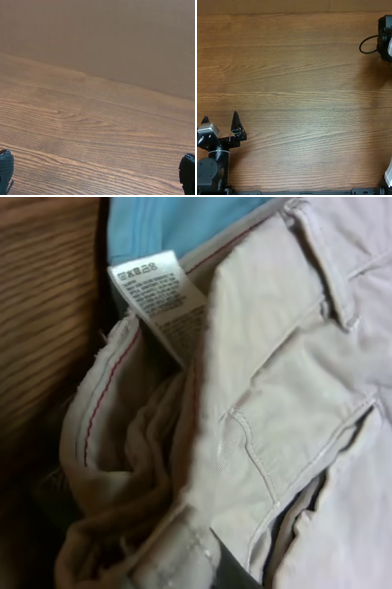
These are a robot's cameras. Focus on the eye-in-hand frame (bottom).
Estimate the distance from the camera to the blue cloth at <178, 220>. (in centimeters) Format: JSON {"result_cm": 15.7}
From this vantage point, how far off is the white label at <150, 288> (centimeters)? Format: JSON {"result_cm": 13.2}
The point at <354, 384> is how far from the camera (centimeters)? Format: JSON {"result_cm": 16.3}
what depth is the point at <216, 230> at
(in centimeters) Format: JSON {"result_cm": 16.0}
What's the extra depth of the point at <95, 330> beyond the point at <245, 443> (centimeters)? Format: JSON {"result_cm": 2.3}
